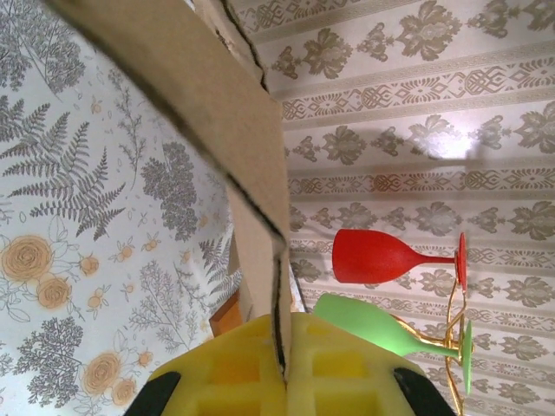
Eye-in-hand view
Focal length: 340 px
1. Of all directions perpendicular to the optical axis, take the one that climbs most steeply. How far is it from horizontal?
60°.
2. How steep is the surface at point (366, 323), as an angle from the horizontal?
77°.
